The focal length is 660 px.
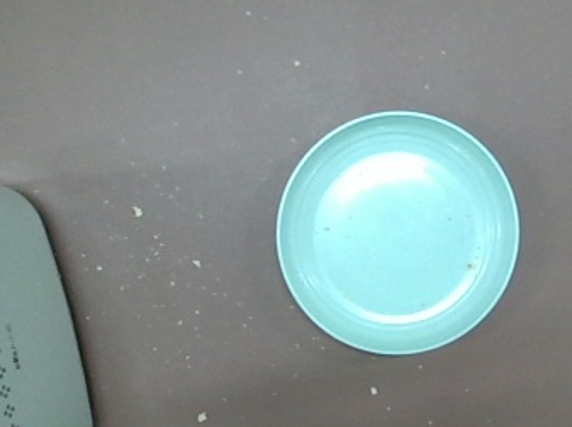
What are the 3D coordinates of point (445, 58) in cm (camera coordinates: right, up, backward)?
(13.4, 12.9, -56.1)

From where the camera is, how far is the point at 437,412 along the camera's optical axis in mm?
557

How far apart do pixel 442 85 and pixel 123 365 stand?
36.4 cm

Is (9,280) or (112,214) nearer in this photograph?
(9,280)

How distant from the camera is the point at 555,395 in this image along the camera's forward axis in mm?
551

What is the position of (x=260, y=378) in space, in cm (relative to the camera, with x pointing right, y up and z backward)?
(-2.2, -14.5, -56.7)

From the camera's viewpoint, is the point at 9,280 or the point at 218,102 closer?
the point at 9,280

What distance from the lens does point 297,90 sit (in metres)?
0.57

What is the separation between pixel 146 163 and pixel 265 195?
103 millimetres

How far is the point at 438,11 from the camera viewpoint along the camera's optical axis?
0.56m

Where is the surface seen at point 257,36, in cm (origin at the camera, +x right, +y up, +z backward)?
(-2.3, 14.5, -57.0)

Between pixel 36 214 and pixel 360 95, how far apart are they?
0.28 meters

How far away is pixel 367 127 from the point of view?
1.789 ft

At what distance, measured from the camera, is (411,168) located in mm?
553

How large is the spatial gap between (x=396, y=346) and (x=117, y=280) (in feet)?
0.80

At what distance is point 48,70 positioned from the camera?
1.904 feet

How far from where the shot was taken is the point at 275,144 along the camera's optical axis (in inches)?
22.38

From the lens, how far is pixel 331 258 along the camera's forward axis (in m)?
0.56

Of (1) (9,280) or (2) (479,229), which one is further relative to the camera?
(2) (479,229)

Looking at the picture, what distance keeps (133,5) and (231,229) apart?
0.20m

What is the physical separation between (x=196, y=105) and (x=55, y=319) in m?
0.21
